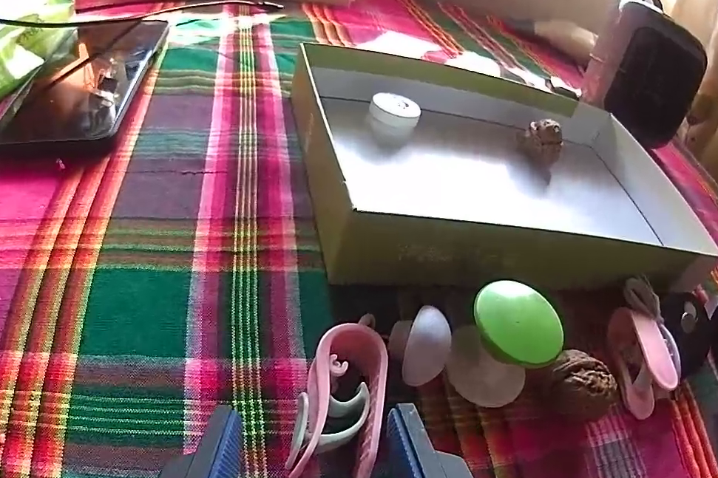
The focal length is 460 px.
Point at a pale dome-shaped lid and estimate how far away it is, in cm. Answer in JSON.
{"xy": [427, 344], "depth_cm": 13.5}
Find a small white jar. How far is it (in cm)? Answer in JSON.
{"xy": [393, 115], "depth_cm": 21.9}
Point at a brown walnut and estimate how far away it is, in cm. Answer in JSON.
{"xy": [580, 387], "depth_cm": 13.4}
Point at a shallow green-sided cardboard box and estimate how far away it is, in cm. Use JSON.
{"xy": [462, 243], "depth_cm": 15.4}
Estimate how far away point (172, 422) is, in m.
0.13
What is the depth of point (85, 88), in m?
0.21
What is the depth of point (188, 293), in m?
0.16
